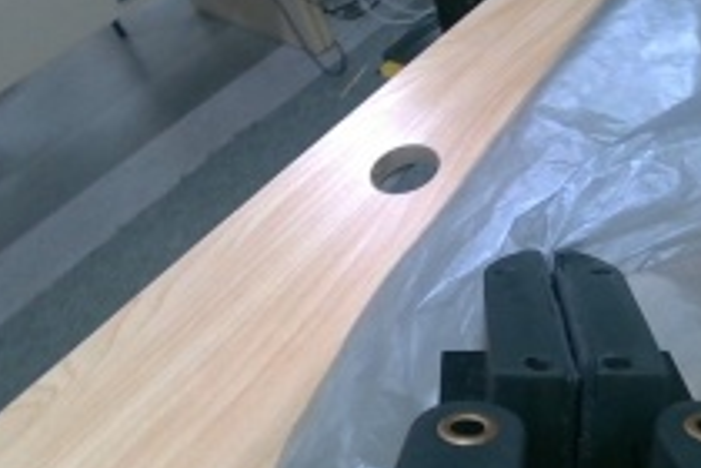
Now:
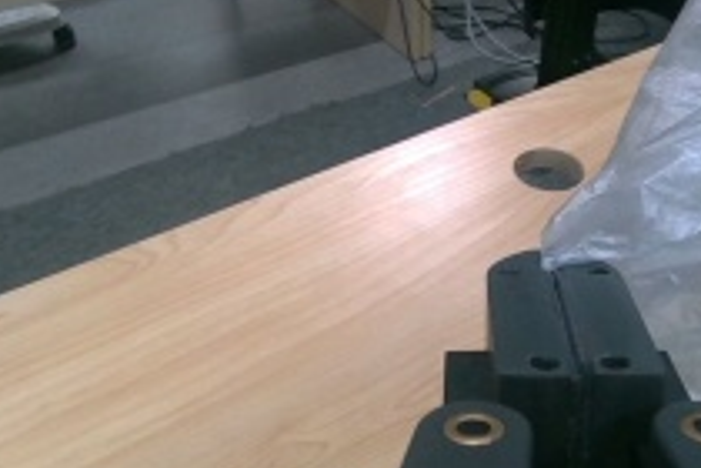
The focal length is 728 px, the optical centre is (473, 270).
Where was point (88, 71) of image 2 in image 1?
[16, 175]
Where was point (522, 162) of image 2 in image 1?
[381, 167]
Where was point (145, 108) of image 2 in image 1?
[80, 193]
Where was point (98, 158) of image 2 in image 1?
[52, 257]
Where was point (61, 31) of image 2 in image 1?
out of view
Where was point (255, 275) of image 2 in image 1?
[152, 375]
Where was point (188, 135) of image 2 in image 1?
[128, 204]
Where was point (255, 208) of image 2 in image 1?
[139, 306]
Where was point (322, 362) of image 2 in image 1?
[228, 443]
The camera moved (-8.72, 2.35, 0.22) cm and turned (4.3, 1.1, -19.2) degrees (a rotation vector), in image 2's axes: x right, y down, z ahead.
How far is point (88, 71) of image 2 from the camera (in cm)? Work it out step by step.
In image 1: (16, 175)
Lens distortion: small
Without the rotation = (16, 175) rotated by (-4.3, -1.1, 19.2) degrees = (51, 82)
Disparity in x = 51 - 88 = -37 px
Pixels from centre = 51 - 473 = -422 px
Depth = (focal length * move right - pixels from centre * move ahead) / disparity = (728 * (-8.72) - (-422) * 0.22) / (-37) = (-6348.16 - (-92.84)) / (-37) = -6255.32 / (-37) = 169.1 cm
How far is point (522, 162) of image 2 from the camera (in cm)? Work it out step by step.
In image 1: (381, 167)
Lens distortion: small
Without the rotation = (381, 167) rotated by (-4.3, -1.1, 19.2) degrees = (398, 195)
Disparity in x = 398 - 522 = -124 px
Pixels from centre = 398 - 473 = -75 px
Depth = (focal length * move right - pixels from centre * move ahead) / disparity = (728 * (-8.72) - (-75) * 0.22) / (-124) = (-6348.16 - (-16.5)) / (-124) = -6331.66 / (-124) = 51.1 cm
